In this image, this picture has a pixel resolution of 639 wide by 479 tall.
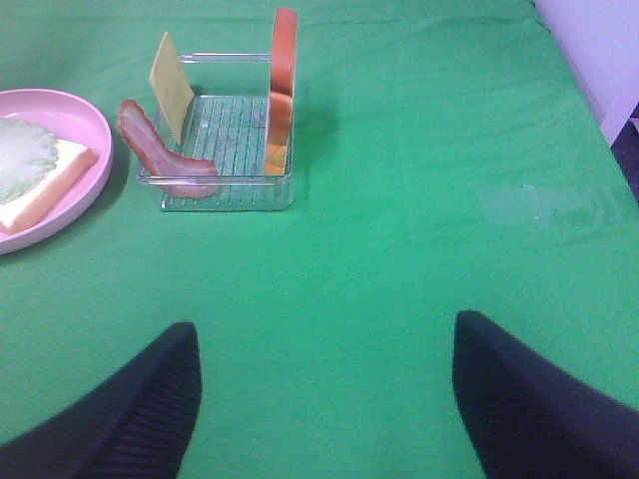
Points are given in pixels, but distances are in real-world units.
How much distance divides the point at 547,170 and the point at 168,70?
0.393m

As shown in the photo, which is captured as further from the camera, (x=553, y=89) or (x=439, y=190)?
(x=553, y=89)

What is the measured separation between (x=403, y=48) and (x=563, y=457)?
626 mm

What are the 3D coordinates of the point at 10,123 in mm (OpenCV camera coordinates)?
(-305, -97, 497)

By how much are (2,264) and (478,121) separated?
0.482 m

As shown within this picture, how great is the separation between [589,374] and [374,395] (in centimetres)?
15.9

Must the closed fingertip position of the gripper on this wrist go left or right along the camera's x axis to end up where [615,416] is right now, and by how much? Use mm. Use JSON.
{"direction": "right", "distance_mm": 43}

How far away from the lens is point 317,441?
0.337m

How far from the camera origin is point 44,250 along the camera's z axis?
1.427 ft

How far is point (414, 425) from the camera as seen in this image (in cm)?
34.4

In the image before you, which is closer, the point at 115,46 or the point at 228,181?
the point at 228,181

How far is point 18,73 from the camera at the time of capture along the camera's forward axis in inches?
23.44

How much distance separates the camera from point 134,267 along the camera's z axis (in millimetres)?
425

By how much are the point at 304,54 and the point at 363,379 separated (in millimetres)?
421

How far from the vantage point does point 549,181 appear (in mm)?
493

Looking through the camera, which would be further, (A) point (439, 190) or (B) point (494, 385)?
(A) point (439, 190)

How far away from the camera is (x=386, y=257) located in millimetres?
433

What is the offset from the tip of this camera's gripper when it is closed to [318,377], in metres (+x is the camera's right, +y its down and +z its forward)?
(-0.001, 0.083, 0.244)

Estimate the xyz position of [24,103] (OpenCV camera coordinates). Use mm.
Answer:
(-311, -125, 531)

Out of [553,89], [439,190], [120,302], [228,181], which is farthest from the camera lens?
[553,89]

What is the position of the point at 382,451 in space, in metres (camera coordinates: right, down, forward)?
(0.042, 0.153, 0.334)

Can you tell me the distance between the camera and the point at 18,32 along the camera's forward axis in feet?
2.136

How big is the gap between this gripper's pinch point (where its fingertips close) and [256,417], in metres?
0.253

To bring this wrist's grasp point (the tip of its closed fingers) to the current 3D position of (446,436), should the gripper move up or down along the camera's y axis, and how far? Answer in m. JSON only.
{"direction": "down", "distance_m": 0.114}

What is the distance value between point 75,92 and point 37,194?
0.178 meters

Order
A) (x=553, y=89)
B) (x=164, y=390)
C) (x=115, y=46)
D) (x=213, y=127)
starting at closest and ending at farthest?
(x=164, y=390), (x=213, y=127), (x=553, y=89), (x=115, y=46)

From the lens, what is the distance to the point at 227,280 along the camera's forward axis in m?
0.417
